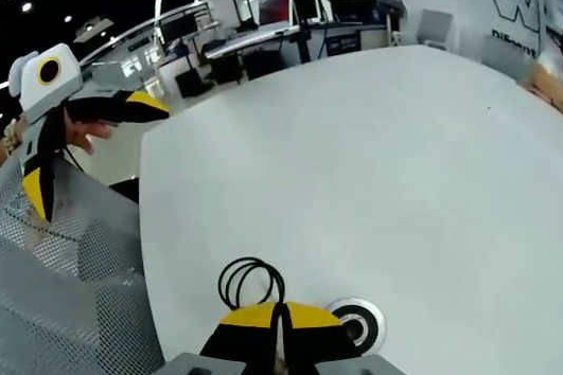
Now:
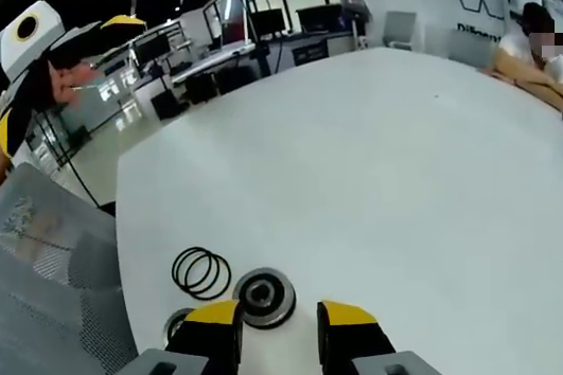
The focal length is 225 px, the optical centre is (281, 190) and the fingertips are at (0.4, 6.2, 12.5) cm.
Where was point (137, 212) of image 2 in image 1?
[160, 197]
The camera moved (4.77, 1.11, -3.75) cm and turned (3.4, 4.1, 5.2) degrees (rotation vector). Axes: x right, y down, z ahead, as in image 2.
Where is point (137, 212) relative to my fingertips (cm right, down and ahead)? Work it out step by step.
Same point in image 1: (160, 197)
Lens distortion: too large to triangulate
Depth by eye ~ 26.7 cm
Right of the camera ~ -20.1 cm
Down from the camera ~ 3.1 cm
From the fingertips = (right, down, depth) - fingertips = (-20.1, 3.1, 26.7) - (0.4, 6.2, 12.5) = (-20.5, -3.1, 14.2) cm
Between the fingers? no
